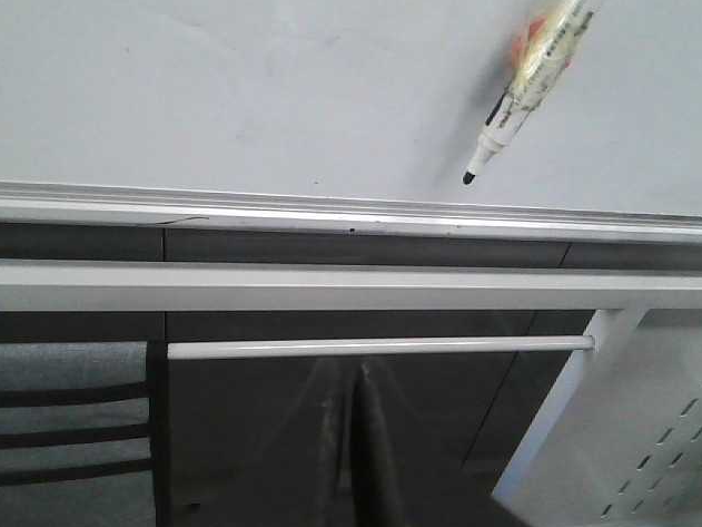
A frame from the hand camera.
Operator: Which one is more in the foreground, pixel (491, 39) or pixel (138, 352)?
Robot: Pixel (491, 39) is the nearer one.
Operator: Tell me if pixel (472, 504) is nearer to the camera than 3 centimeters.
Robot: no
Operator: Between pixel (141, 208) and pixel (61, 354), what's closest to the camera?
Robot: Pixel (141, 208) is closer.
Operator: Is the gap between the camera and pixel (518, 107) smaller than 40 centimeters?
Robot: yes
